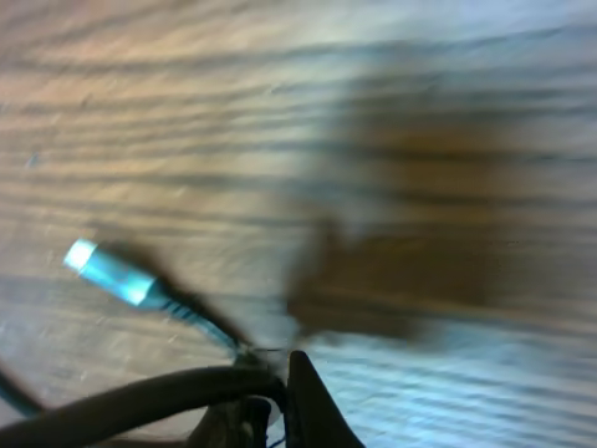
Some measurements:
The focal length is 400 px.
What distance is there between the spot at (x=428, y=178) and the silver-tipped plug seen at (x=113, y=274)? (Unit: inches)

They're about 3.8 inches apart.

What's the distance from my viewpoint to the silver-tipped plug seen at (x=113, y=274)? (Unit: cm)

Close to 12.5 centimetres.

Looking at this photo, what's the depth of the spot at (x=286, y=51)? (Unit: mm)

Close to 95 millimetres.

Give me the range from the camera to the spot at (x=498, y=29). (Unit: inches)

Roughly 3.2 inches.

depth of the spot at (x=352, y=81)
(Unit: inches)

3.6 inches.

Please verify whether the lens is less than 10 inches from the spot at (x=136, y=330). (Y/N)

Y

